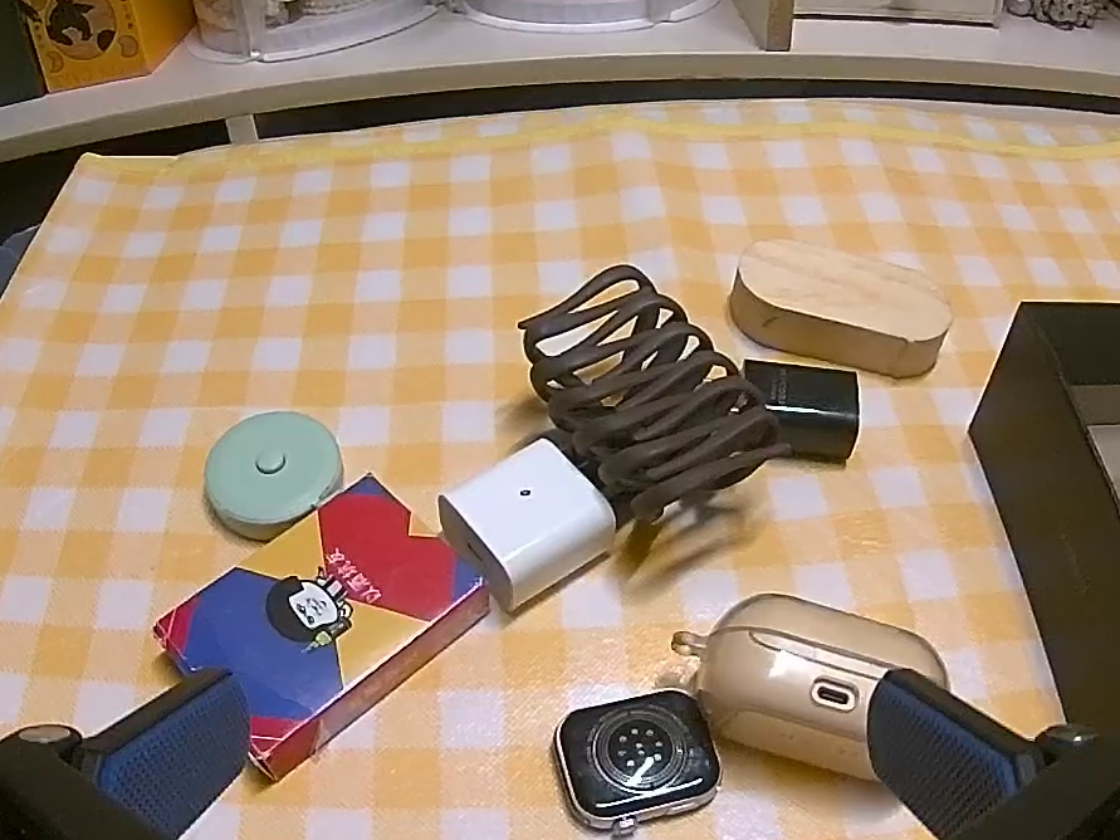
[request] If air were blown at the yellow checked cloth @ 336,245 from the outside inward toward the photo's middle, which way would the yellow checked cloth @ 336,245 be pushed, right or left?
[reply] right
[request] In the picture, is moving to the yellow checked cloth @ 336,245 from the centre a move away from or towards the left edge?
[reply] towards
